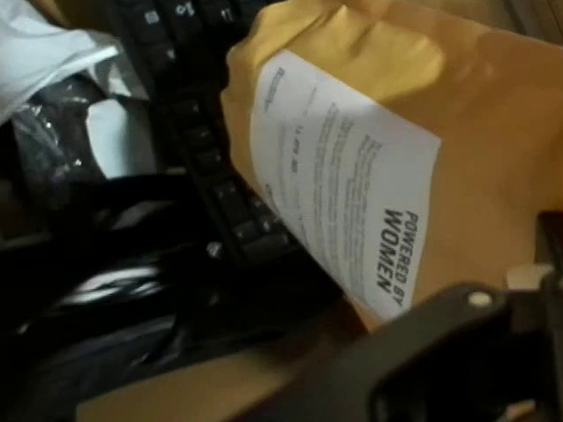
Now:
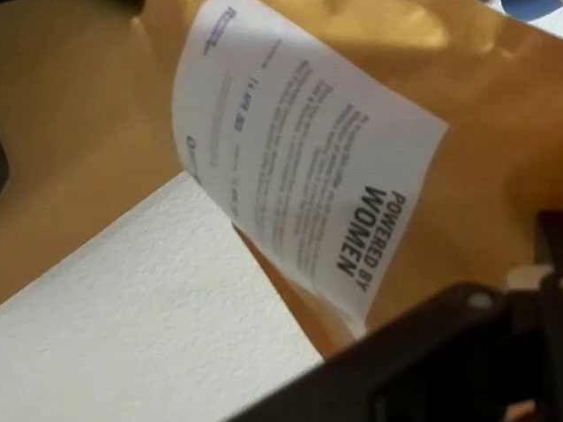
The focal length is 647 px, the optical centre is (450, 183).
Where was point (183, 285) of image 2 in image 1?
out of view
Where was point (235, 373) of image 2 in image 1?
out of view
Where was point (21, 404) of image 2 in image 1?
out of view
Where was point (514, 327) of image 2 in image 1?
on the gripper
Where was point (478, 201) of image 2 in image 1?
moved
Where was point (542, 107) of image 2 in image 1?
moved
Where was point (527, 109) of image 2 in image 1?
moved
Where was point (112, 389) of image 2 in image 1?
out of view
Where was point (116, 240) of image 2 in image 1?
out of view
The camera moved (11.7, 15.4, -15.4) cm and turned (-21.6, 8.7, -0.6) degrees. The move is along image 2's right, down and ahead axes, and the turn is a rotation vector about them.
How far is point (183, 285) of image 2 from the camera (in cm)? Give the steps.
In image 1: out of view, so can't triangulate
Depth by eye ~ 91.4 cm
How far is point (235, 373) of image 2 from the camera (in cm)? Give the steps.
In image 1: out of view, so can't triangulate
Depth by eye ~ 89.5 cm
